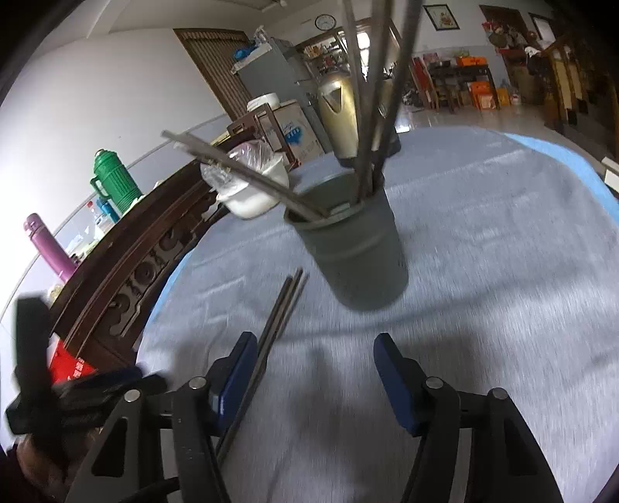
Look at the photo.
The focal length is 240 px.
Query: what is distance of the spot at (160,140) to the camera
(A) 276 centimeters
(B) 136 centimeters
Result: B
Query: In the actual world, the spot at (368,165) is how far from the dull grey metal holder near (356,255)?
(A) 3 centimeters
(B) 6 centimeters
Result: B
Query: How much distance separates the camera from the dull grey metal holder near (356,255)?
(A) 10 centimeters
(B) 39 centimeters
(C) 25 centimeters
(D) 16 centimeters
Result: D
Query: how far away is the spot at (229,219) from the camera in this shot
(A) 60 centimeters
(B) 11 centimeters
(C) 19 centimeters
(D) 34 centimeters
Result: A
